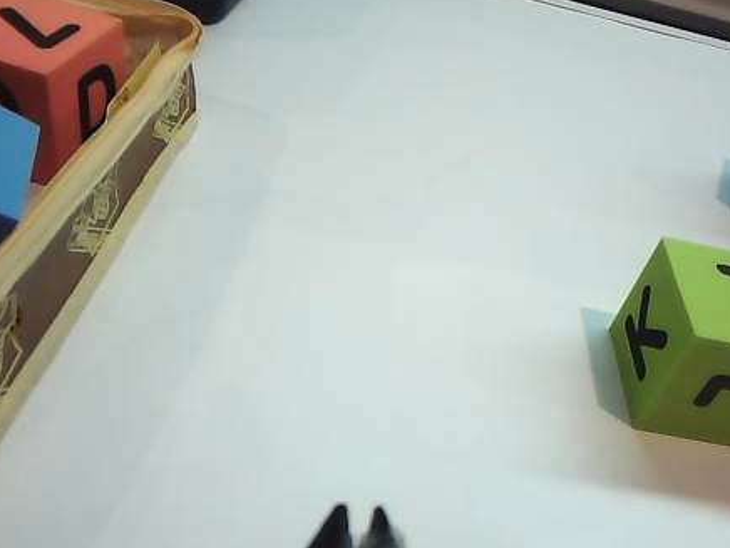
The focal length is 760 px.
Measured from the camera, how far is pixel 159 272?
0.937 ft

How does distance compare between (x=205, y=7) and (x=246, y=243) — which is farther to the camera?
(x=205, y=7)

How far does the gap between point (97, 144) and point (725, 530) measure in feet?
0.79

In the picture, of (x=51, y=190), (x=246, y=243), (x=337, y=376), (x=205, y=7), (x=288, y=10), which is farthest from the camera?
(x=288, y=10)

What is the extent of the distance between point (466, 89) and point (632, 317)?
19.9 cm

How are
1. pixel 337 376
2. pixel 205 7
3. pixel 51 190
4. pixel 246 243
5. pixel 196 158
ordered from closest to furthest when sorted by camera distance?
1. pixel 51 190
2. pixel 337 376
3. pixel 246 243
4. pixel 196 158
5. pixel 205 7

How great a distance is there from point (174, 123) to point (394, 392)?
6.11 inches

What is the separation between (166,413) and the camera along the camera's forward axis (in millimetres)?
243

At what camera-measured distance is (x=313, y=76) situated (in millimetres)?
412

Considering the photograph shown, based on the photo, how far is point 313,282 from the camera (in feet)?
0.97

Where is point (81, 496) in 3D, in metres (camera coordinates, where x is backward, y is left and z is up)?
(-0.219, 0.077, -0.060)

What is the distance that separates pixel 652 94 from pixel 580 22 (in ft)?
0.33

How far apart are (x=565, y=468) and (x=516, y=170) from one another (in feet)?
0.58

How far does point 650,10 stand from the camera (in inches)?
23.56

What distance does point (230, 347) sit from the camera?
0.27 m

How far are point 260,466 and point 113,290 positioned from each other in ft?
0.28

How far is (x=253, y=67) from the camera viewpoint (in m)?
0.41

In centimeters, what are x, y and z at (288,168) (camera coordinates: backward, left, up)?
(-34.7, 3.4, 4.8)

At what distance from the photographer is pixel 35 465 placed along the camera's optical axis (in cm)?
22.4

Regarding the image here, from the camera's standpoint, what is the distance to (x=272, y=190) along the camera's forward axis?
333 mm

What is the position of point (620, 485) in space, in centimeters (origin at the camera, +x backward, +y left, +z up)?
(-25.3, -8.5, -7.0)

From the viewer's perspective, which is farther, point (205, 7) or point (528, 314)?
point (205, 7)

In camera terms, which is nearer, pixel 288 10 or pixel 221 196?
pixel 221 196
